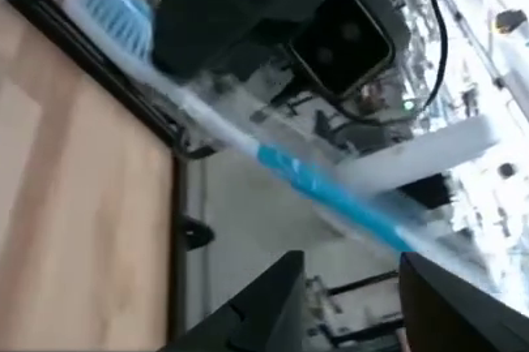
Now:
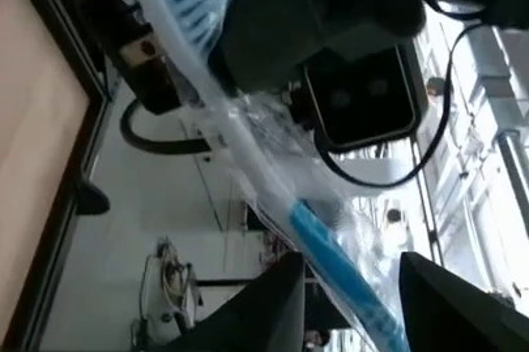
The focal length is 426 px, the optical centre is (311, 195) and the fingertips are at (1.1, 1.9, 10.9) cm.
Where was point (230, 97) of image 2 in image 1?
[180, 85]
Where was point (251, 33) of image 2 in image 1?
[182, 34]
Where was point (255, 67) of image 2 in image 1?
[194, 55]
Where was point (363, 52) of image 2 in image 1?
[311, 9]
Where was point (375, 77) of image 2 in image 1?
[342, 24]
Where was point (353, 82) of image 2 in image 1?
[327, 37]
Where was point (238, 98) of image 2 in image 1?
[187, 84]
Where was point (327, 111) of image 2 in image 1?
[319, 71]
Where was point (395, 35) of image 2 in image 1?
out of view
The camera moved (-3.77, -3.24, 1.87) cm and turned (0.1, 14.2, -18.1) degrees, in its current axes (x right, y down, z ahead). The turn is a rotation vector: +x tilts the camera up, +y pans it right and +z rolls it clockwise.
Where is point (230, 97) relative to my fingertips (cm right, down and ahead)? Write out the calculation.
Same point in image 1: (180, 85)
Lens distortion: small
Without the rotation = (180, 85) rotated by (-0.1, -14.2, 18.1) degrees = (102, 18)
Parallax in x = 102 − 230 = -128 px
Pixels from centre = 102 − 311 = -209 px
Depth = (focal length × move right − pixels from centre × move ahead) / parallax = (426 × (-3.77) − (-209) × 1.87) / (-128) = (-1606.02 − (-390.83)) / (-128) = -1215.19 / (-128) = 9.5 cm
Right of the camera = (x − centre x) × depth / focal length = (230 − 311) × 9.5 / 426 = -1.8 cm
Down from the camera = (y − centre y) × depth / focal length = (97 − 195) × 9.5 / 426 = -2.2 cm
Offset = (right, down, depth) − fingertips = (-1.8, -2.2, 9.5) − (1.1, 1.9, 10.9) = (-2.9, -4.1, -1.4) cm
Between the fingers? no
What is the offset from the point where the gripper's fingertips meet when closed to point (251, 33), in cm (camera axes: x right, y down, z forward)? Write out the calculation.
Same point in image 1: (182, 34)
Lens distortion: small
Without the rotation = (182, 34) rotated by (-0.1, -14.2, 18.1) degrees = (122, -34)
Parallax in x = 122 − 251 = -129 px
Pixels from centre = 122 − 311 = -189 px
Depth = (focal length × move right − pixels from centre × move ahead) / parallax = (426 × (-3.77) − (-189) × 1.87) / (-129) = (-1606.02 − (-353.43)) / (-129) = -1252.59 / (-129) = 9.7 cm
Right of the camera = (x − centre x) × depth / focal length = (251 − 311) × 9.7 / 426 = -1.4 cm
Down from the camera = (y − centre y) × depth / focal length = (33 − 195) × 9.7 / 426 = -3.7 cm
Offset = (right, down, depth) − fingertips = (-1.4, -3.7, 9.7) − (1.1, 1.9, 10.9) = (-2.5, -5.6, -1.2) cm
Between the fingers? no
